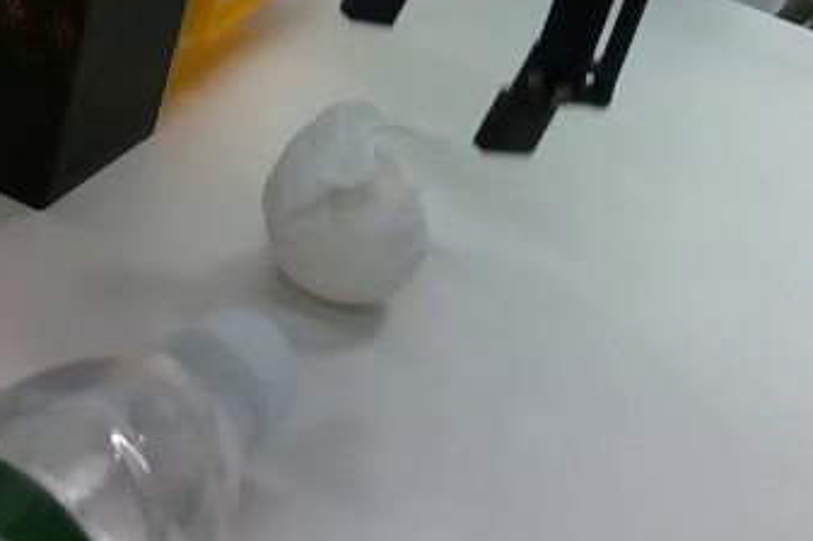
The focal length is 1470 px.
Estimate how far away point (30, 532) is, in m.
0.25
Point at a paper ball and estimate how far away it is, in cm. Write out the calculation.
Position in the image: (348, 206)
Edge pixels: (300, 130), (382, 300)
Apparent size = sqrt((382 - 300)^2 + (300 - 130)^2) = 189 px
Real size ≈ 5.7 cm
Distance from the camera = focal length * real size / apparent size = 1470 * 5.7 / 189 = 44.3 cm
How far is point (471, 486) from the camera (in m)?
0.39
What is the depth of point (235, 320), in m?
0.34
